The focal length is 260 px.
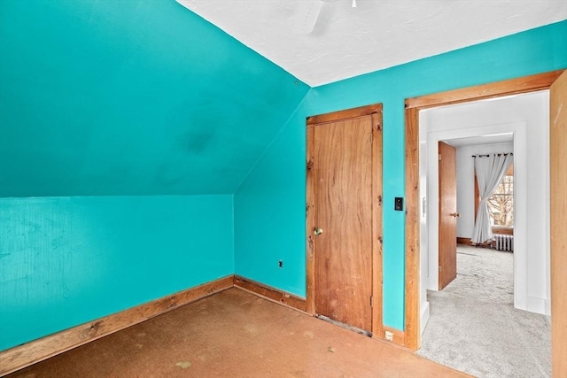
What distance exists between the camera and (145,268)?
2.73m

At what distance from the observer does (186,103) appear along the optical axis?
2.08 m

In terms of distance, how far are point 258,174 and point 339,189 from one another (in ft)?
3.73

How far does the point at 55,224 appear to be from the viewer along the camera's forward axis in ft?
7.11

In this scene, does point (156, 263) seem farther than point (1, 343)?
Yes

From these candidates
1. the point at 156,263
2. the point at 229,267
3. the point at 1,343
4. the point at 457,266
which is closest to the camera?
the point at 1,343

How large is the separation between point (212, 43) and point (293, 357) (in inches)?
94.0

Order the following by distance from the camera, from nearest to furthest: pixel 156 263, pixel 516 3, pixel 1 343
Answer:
pixel 516 3 < pixel 1 343 < pixel 156 263

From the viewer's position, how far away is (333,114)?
101 inches

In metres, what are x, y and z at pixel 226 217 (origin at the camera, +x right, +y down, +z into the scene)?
(-0.77, 0.38, 3.54)

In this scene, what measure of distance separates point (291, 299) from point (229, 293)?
87cm

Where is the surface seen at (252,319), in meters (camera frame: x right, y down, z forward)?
(-0.31, 1.32, 2.66)

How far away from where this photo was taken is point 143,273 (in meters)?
2.71

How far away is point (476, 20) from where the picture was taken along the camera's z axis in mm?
1619

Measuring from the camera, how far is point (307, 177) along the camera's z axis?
108 inches

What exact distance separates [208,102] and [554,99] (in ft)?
7.69

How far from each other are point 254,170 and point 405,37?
81.6 inches

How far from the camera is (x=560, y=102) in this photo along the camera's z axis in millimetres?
1518

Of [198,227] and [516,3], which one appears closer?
[516,3]

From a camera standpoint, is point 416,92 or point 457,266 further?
point 457,266

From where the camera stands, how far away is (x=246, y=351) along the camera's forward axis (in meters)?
2.15

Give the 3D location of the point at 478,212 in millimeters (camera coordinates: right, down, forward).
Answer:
(4724, 557, 6355)

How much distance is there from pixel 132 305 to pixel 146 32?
2444 mm
